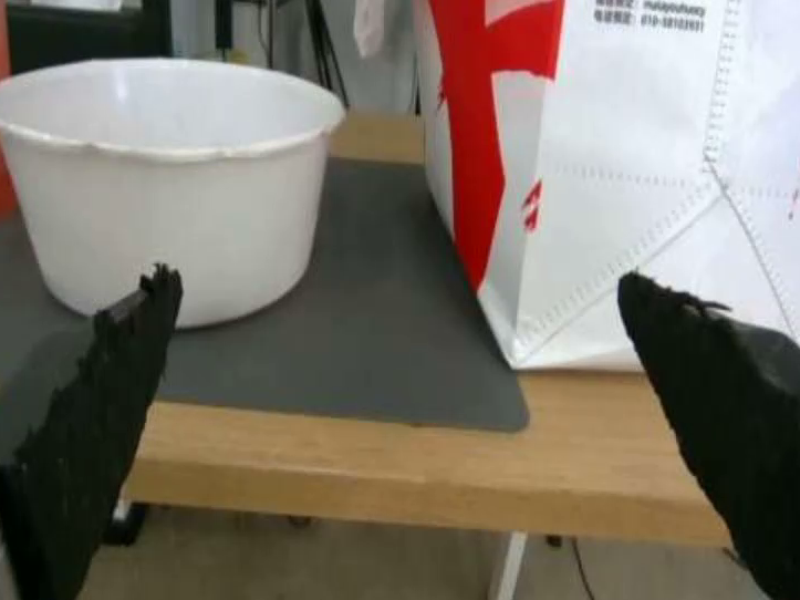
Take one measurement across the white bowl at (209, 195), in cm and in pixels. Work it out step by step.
Actual span ≈ 17.9 cm
Endpoints: (10, 169), (317, 210)
Apparent span = √((317 - 10)² + (210 - 169)²) = 310 px
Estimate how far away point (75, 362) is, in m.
0.089
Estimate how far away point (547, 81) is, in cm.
27.6
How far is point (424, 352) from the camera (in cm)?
33.4
